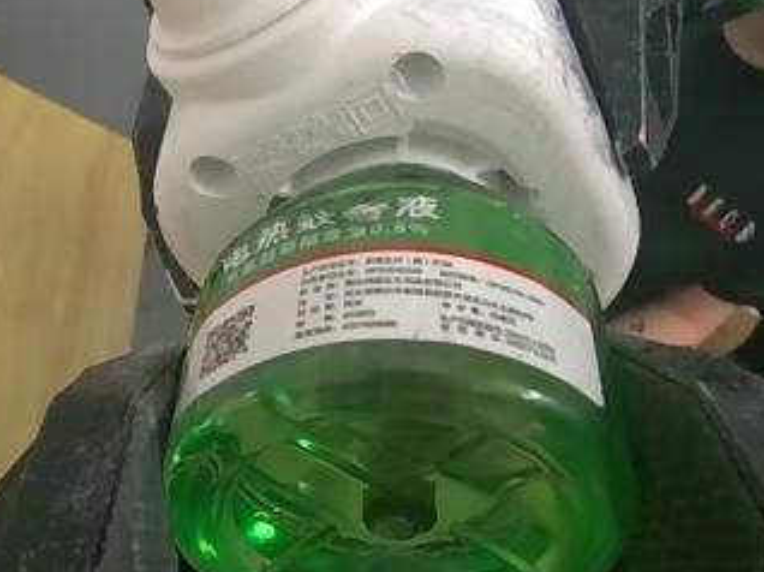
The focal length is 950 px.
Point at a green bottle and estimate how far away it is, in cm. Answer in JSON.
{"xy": [397, 457], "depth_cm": 8.1}
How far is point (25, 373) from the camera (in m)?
0.375
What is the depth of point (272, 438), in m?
0.080
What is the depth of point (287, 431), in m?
0.079
